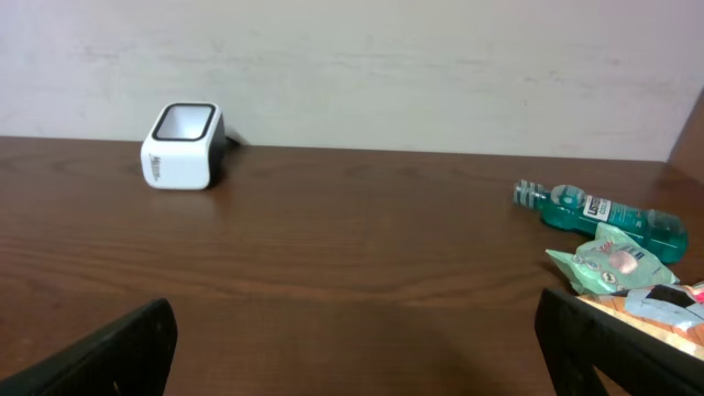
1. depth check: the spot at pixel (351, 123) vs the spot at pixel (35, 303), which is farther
It's the spot at pixel (351, 123).
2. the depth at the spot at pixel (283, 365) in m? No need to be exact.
0.27m from the camera.
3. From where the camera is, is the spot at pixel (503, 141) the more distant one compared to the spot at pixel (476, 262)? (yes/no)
yes
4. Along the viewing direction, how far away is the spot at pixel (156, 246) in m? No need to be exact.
Estimated at 0.38m.
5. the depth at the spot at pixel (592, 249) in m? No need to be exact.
Looks like 0.35m.
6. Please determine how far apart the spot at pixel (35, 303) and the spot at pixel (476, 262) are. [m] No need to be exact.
I'd say 0.41m.
